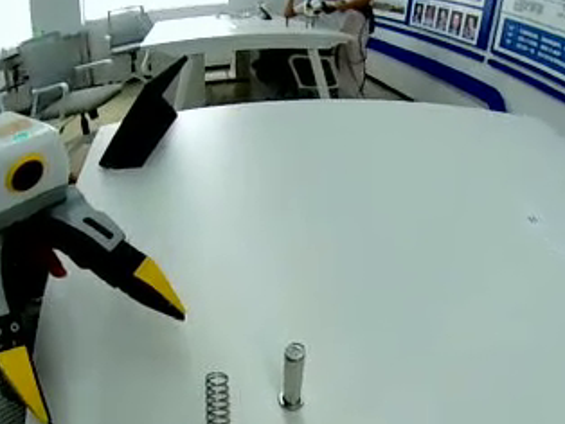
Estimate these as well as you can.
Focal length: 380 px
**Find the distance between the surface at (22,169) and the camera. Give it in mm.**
Approximately 192 mm

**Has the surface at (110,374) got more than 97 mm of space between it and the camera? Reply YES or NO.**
YES

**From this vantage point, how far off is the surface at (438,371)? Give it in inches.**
Approximately 9.8 in

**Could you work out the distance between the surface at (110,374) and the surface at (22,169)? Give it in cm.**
Approximately 15.9 cm

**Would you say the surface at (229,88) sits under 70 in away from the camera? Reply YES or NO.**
NO

